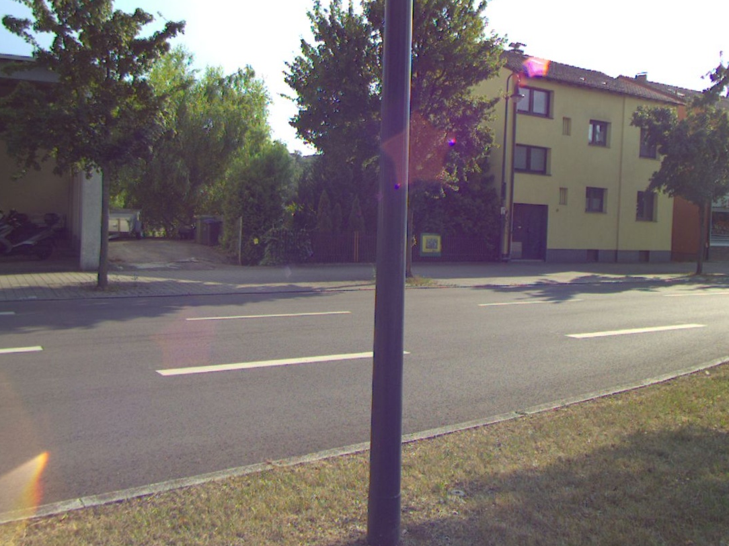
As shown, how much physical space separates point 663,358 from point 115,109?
11.2 m

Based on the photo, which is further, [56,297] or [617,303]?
[617,303]

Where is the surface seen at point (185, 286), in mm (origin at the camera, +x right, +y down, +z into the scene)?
(-3859, 273, 14192)

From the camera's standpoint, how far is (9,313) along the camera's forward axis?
9913 millimetres

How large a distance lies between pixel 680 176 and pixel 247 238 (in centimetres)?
1554

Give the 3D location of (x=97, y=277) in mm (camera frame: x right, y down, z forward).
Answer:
(-5694, 84, 13888)

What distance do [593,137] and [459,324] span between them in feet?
69.8

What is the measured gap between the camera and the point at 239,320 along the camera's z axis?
32.6ft

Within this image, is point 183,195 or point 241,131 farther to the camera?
point 183,195

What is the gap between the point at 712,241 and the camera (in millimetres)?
33926

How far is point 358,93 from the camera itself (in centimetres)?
1616

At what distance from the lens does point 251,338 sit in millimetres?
8563

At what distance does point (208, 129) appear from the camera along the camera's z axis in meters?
26.6

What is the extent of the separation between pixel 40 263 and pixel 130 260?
223 cm

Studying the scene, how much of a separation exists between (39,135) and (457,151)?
10899mm

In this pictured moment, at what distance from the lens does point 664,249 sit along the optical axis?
34.9m

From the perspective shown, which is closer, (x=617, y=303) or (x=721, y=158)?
(x=617, y=303)

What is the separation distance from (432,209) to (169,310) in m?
14.8

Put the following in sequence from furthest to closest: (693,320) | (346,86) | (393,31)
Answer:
(346,86) → (693,320) → (393,31)

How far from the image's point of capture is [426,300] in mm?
13258

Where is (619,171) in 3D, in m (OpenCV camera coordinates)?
(11.13, -4.30, 29.24)

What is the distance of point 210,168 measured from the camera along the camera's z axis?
27807 mm

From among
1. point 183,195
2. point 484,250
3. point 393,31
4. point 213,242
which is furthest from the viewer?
point 183,195
